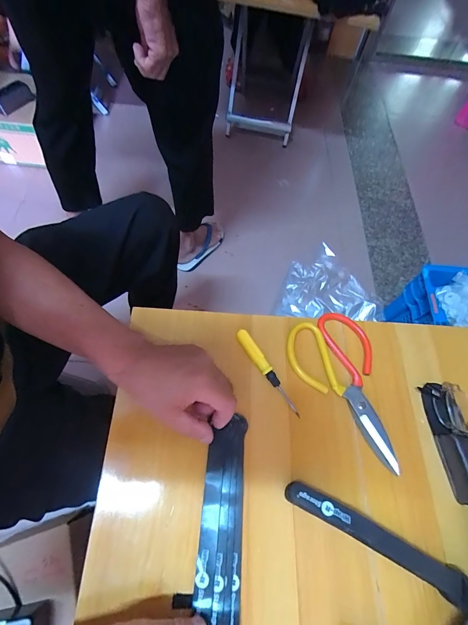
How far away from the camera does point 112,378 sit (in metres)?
0.314

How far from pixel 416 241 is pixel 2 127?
5.144 feet

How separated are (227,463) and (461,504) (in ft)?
0.906

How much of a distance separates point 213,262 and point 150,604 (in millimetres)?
887

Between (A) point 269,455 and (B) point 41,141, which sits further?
(B) point 41,141

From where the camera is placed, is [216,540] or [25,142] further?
[25,142]

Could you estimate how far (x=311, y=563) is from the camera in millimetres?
315

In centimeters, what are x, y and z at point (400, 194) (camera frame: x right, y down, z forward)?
(68.9, -48.8, 124.2)

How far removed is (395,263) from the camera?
113.4cm

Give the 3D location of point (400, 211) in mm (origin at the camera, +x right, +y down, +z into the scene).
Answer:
(666, -403, 1194)

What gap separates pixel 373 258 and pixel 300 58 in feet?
2.407

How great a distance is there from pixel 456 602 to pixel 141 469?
0.347 m

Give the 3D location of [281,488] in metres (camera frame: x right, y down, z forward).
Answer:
(0.053, 0.198, 0.338)

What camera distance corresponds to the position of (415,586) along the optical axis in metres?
0.313

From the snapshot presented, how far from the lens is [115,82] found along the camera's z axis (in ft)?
4.496

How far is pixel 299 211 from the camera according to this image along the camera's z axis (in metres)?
1.420

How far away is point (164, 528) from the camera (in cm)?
31.9

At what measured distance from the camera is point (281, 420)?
36.5 centimetres

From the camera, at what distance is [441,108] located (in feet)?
5.667

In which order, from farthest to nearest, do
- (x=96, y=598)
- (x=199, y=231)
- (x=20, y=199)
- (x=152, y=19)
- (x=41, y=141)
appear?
(x=20, y=199) → (x=199, y=231) → (x=41, y=141) → (x=152, y=19) → (x=96, y=598)

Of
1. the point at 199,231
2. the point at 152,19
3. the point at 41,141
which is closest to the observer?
the point at 152,19

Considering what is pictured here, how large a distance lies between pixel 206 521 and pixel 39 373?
334 millimetres
